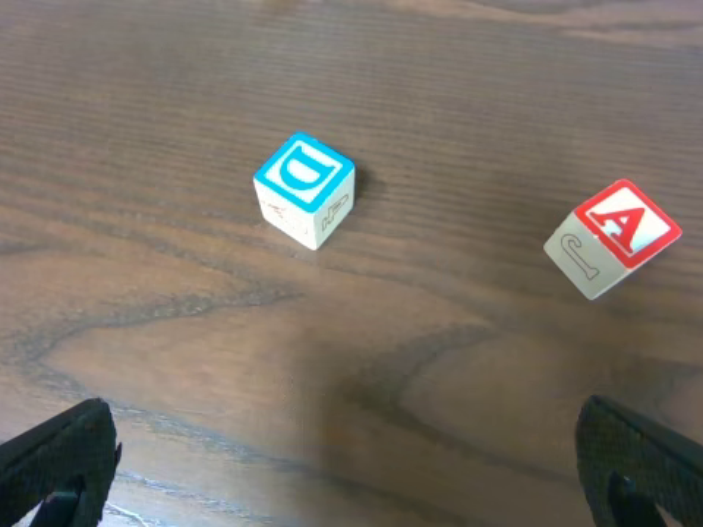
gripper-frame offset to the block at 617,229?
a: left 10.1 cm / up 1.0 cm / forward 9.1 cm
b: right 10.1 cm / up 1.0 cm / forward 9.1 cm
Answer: b
